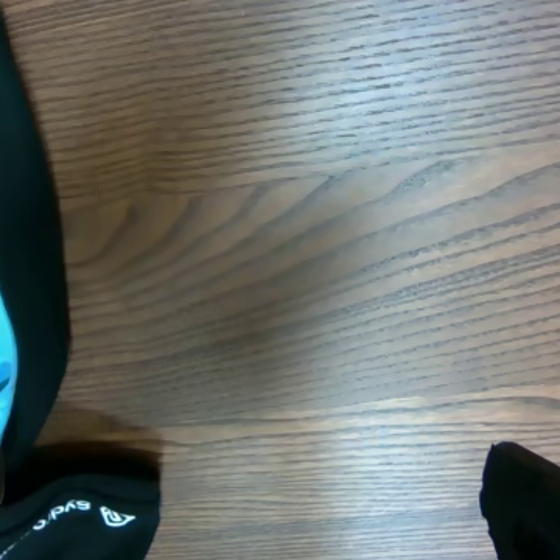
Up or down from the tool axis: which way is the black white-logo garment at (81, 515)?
down
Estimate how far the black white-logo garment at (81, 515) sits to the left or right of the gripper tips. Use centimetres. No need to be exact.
9 left
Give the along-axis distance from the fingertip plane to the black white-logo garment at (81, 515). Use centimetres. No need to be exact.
12
